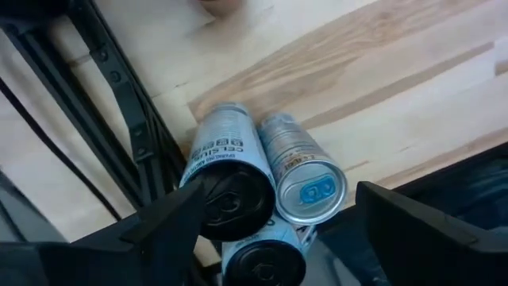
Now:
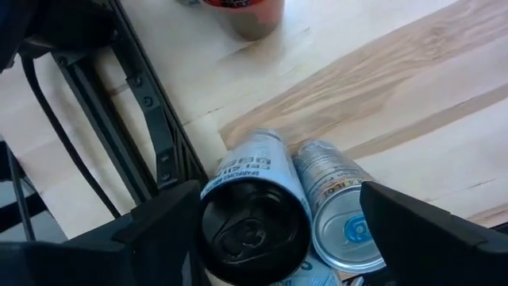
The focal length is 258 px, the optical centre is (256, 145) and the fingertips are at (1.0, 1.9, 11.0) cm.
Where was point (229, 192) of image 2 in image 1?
[211, 172]
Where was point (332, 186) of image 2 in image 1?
[291, 160]
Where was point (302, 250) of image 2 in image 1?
[269, 212]
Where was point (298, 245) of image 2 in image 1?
[265, 208]
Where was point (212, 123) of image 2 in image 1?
[180, 96]
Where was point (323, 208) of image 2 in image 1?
[284, 178]
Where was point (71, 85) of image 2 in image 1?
[24, 56]
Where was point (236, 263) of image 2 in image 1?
[216, 224]
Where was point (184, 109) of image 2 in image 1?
[152, 82]
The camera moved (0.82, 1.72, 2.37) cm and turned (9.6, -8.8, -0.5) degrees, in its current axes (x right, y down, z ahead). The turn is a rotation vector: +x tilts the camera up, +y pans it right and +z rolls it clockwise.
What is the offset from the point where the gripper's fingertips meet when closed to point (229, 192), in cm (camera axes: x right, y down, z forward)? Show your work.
In image 1: (211, 172)
Lens distortion: small
Without the rotation = (211, 172) rotated by (-9.6, 8.8, 0.5) degrees = (250, 216)
Parallax in y = 216 - 192 = 24 px
Pixels from centre = 216 - 145 = 71 px
Depth = (focal length · move down - pixels from centre · move ahead) / parallax = (258 · 1.72 - 71 · 2.37) / 24 = (443.76 - 168.27) / 24 = 275.49 / 24 = 11.5 cm
Right of the camera = (x - centre x) · depth / focal length = (229 - 256) · 11.5 / 258 = -1.2 cm
Down from the camera = (y - centre y) · depth / focal length = (192 - 145) · 11.5 / 258 = 2.1 cm
Offset = (right, down, depth) - fingertips = (-1.2, 2.1, 11.5) - (1.0, 1.9, 11.0) = (-2.2, 0.2, 0.5) cm
Would the fingertips close on that exact spot? maybe
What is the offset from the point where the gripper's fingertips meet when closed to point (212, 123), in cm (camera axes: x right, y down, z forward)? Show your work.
In image 1: (180, 96)
Lens distortion: small
Without the rotation = (180, 96) rotated by (-9.6, 8.8, 0.5) degrees = (223, 140)
Parallax in y = 140 - 123 = 17 px
Pixels from centre = 140 - 145 = -5 px
Depth = (focal length · move down - pixels from centre · move ahead) / parallax = (258 · 1.72 - (-5) · 2.37) / 17 = (443.76 - (-11.85)) / 17 = 455.61 / 17 = 26.8 cm
Right of the camera = (x - centre x) · depth / focal length = (212 - 256) · 26.8 / 258 = -4.6 cm
Down from the camera = (y - centre y) · depth / focal length = (123 - 145) · 26.8 / 258 = -2.3 cm
Offset = (right, down, depth) - fingertips = (-4.6, -2.3, 26.8) - (1.0, 1.9, 11.0) = (-5.6, -4.2, 15.8) cm
Would the fingertips close on that exact spot? no
